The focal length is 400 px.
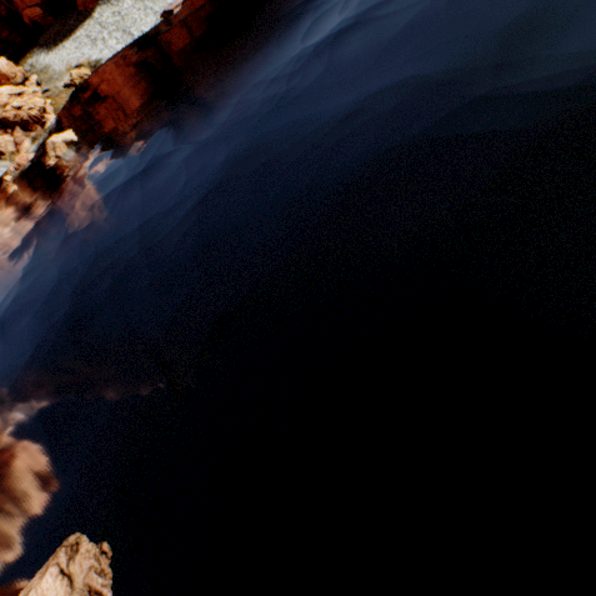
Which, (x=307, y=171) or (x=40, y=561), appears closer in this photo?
(x=40, y=561)

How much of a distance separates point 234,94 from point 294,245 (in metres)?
11.9

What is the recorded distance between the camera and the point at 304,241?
11.3m

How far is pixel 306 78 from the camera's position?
1719 centimetres

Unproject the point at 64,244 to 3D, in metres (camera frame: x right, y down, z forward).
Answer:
(-10.51, -2.32, 19.12)

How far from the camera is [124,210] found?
18226mm

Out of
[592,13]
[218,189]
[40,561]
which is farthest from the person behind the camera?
[218,189]

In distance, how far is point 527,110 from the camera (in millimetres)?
10114

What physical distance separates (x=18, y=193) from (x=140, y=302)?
20271 millimetres

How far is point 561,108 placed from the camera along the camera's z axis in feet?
31.6

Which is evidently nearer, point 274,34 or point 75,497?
point 75,497

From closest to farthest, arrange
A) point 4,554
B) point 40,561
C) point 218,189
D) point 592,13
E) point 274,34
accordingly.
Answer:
1. point 40,561
2. point 4,554
3. point 592,13
4. point 218,189
5. point 274,34

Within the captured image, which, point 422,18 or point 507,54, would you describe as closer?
point 507,54

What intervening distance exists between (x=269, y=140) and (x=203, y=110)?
6.72m

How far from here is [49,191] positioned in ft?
80.9

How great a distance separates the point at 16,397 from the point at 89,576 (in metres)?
7.95

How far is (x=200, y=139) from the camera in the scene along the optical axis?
1868 centimetres

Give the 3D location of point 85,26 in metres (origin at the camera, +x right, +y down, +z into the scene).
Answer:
(-20.08, -25.58, 42.31)

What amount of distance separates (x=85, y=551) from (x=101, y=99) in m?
31.4

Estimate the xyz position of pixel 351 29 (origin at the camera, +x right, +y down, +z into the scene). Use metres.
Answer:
(2.32, -11.05, 17.74)

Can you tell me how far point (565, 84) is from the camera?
10.0 m

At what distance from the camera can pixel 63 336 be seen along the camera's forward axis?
47.5 ft

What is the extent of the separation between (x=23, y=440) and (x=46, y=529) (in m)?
3.58
